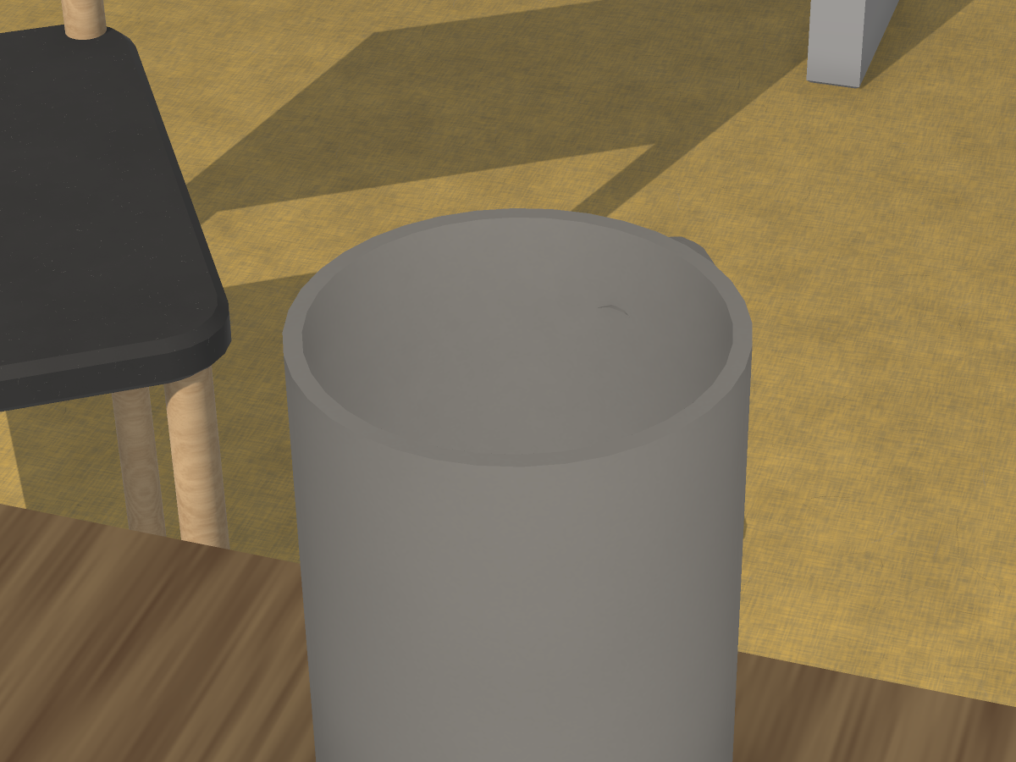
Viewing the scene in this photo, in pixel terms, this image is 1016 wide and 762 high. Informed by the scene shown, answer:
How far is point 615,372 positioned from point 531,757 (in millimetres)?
72

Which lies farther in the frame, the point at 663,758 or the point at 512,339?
the point at 512,339

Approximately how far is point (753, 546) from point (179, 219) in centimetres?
65.3

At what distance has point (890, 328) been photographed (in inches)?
87.31

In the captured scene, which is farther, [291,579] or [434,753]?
[291,579]

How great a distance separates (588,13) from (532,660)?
94.90 inches

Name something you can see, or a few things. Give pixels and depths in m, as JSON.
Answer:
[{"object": "mug", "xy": [526, 549], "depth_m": 0.364}]

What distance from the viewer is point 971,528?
1978 mm

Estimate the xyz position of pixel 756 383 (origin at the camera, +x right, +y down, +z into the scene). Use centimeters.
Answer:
(21.4, 0.2, 215.0)

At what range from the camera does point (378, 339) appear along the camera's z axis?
16.31 inches

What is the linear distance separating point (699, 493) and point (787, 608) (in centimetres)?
154.7

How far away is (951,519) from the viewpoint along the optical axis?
1.99 m

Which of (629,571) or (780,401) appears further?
(780,401)

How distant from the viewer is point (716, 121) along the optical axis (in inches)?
99.87

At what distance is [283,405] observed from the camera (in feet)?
7.00

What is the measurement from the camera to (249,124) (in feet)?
8.36

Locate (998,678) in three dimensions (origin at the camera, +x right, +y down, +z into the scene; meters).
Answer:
(0.359, 0.218, 1.831)

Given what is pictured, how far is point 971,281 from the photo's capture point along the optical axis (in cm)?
227.9
